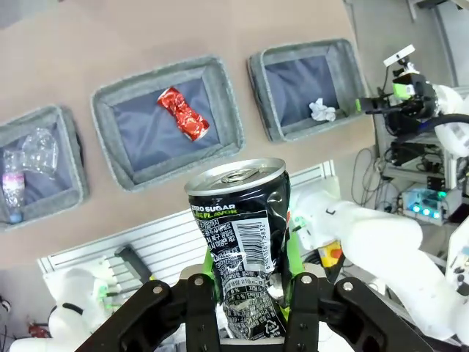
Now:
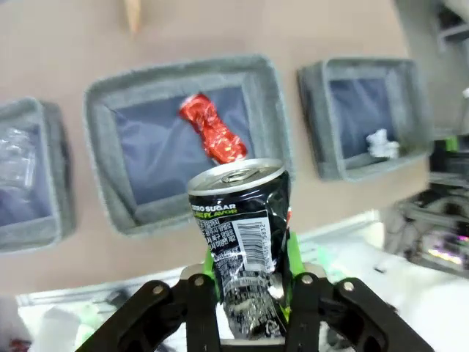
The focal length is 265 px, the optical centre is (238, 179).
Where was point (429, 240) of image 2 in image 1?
[409, 197]
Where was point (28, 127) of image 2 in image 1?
[48, 126]
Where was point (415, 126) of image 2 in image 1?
[354, 93]
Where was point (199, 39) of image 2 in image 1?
[168, 45]
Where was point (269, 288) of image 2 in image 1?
moved
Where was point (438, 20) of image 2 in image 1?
out of view
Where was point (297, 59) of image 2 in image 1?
[245, 50]
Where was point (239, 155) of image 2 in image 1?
[202, 128]
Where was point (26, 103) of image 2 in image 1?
[47, 109]
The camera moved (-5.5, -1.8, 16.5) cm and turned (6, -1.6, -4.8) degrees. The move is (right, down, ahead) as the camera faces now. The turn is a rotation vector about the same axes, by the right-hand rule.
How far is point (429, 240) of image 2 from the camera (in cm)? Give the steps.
Same point in image 1: (409, 197)
Lens distortion: too large to triangulate
Depth: about 178.5 cm
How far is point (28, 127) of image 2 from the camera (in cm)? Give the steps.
Same point in image 1: (48, 126)
Lens distortion: too large to triangulate
Depth: about 34.0 cm
